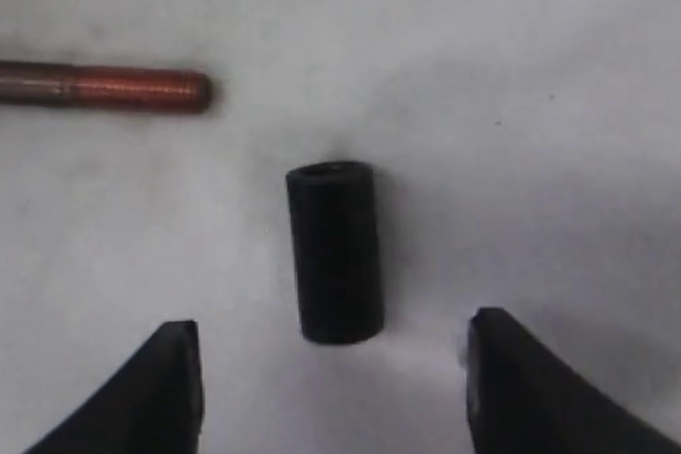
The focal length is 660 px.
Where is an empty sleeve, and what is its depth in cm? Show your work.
Location: (335, 251)
Edges: (329, 162), (346, 345)
Apparent span = √((346 − 329)² + (345 − 162)²) = 184 px
Physical span ≈ 3.6 cm
Distance from the camera = focal length × physical span ÷ apparent span = 660 × 3.6 ÷ 184 = 12.9 cm
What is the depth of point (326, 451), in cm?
15.1
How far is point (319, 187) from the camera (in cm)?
12.4
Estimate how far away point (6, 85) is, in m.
0.139
